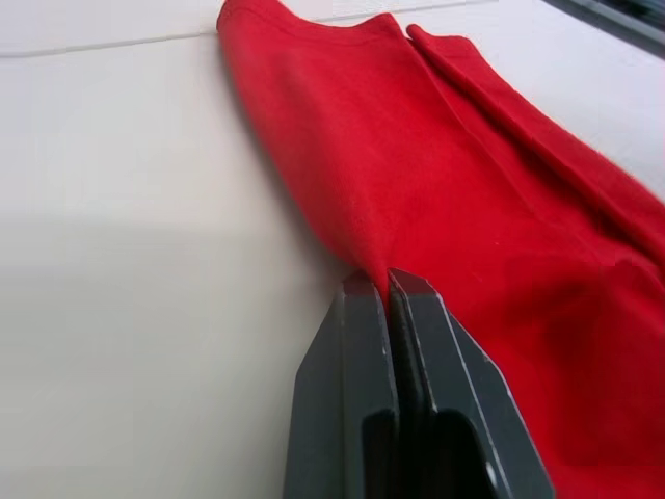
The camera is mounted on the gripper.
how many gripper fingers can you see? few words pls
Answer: Two gripper fingers
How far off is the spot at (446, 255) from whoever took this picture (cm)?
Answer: The spot at (446, 255) has a depth from the camera of 11.1 centimeters.
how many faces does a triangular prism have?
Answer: A triangular prism has five faces.
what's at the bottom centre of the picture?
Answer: It's a pair of dark gripper jaws.
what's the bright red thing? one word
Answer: Fabric
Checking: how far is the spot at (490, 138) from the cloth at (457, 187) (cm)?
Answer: The cloth at (457, 187) lies at a distance from the spot at (490, 138) of about 4.7 centimeters.
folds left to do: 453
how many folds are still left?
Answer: There are 453 folds left to do.
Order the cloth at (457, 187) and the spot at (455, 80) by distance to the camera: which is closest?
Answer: Of the cloth at (457, 187) and the spot at (455, 80), nearest the camera position is the cloth at (457, 187).
